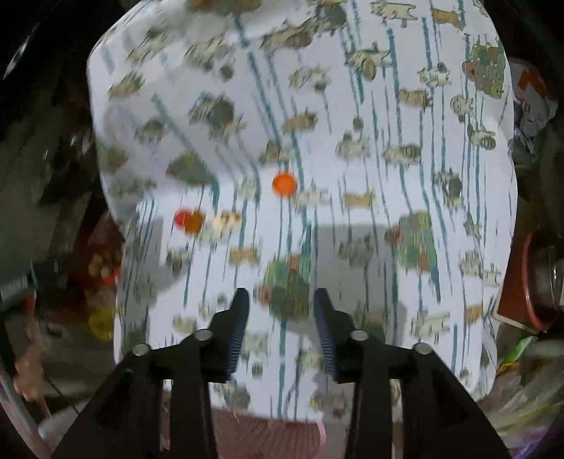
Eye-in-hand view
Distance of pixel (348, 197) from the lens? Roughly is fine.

26 centimetres.

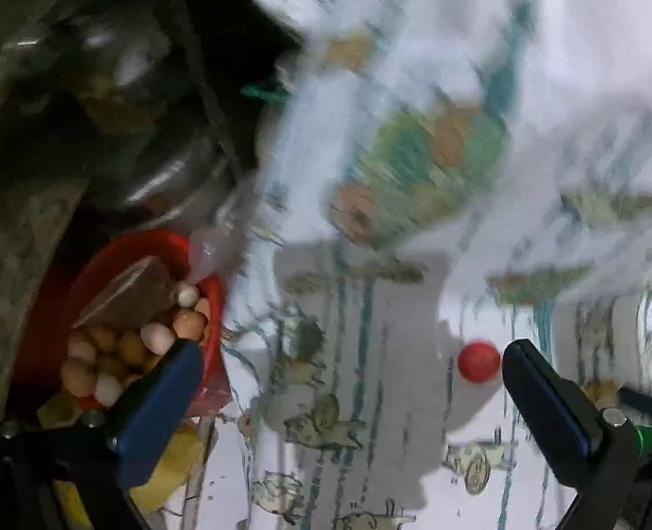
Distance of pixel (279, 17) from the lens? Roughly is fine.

21 centimetres.

